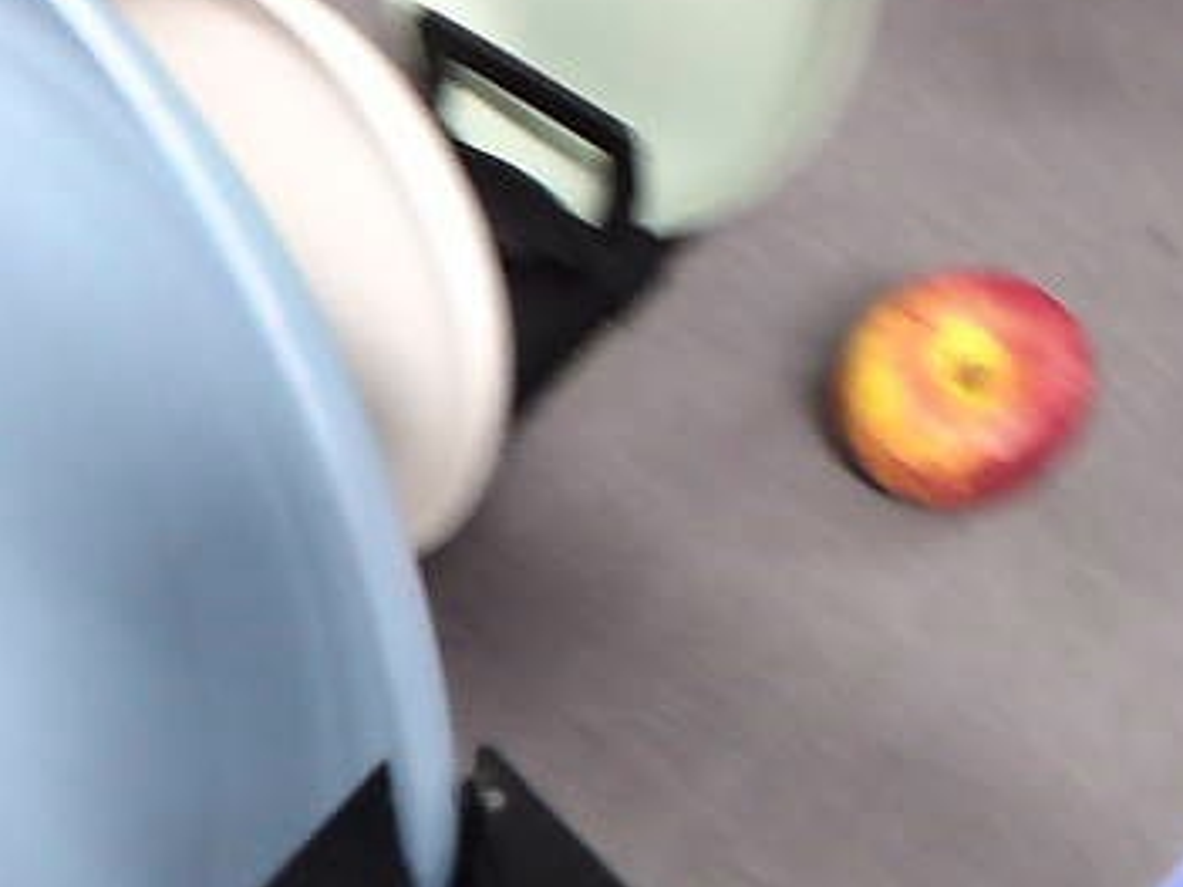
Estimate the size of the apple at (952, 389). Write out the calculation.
Real size: about 7.6 cm
Edge pixels: (842, 426), (1088, 344)
Size in pixels = sqrt((1088 - 842)^2 + (426 - 344)^2) = 259 px
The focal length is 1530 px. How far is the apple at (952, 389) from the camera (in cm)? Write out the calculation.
Depth = focal length * real size / size in pixels = 1530 * 7.6 / 259 = 44.9 cm
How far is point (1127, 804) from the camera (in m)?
0.46
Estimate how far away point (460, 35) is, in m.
0.52
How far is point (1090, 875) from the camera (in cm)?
45.2
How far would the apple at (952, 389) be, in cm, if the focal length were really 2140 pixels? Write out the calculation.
Depth = focal length * real size / size in pixels = 2140 * 7.6 / 259 = 62.8 cm
